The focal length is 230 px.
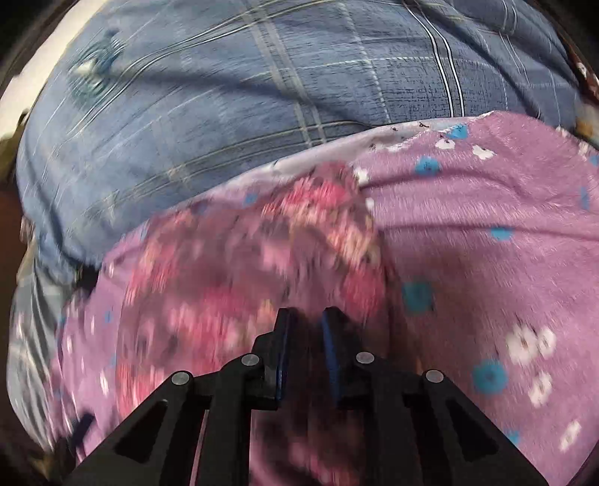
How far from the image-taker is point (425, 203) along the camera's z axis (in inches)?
5.94

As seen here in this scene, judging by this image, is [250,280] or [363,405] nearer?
[363,405]

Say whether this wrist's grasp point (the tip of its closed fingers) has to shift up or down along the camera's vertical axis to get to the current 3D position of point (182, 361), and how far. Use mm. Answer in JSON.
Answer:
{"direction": "down", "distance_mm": 20}

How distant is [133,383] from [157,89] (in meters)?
0.28

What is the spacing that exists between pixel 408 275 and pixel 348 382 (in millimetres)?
97

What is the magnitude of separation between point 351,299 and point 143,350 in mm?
128

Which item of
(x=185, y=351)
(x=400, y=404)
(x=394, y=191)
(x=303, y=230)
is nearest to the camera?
(x=400, y=404)

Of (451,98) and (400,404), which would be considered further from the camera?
(451,98)

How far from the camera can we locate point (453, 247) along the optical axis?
0.13 metres

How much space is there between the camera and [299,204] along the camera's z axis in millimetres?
156

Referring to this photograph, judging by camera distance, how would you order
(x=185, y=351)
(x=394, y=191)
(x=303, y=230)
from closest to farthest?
1. (x=185, y=351)
2. (x=303, y=230)
3. (x=394, y=191)

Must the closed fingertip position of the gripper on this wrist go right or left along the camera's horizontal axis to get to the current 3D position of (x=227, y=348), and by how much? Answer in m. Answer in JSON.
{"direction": "left", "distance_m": 0.039}

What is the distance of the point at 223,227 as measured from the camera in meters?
0.16

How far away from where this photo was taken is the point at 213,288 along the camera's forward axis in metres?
0.13

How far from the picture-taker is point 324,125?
0.614ft

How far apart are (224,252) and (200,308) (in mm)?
41

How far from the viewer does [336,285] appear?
112 mm

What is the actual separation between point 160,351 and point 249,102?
0.21m

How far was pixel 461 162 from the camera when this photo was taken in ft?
0.46

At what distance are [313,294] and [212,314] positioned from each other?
0.185 ft

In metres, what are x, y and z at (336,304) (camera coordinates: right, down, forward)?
(0.015, 0.023, 0.107)

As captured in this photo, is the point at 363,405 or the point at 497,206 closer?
the point at 363,405

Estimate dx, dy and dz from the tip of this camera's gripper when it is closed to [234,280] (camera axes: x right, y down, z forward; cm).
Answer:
(-4.0, -2.3, -0.2)

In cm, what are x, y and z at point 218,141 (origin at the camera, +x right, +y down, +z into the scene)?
(-8.6, -11.6, 20.1)

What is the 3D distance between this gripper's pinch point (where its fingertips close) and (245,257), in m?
0.05

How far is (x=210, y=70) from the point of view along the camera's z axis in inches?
5.87

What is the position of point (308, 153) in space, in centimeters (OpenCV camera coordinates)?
(0.4, -9.5, 20.0)
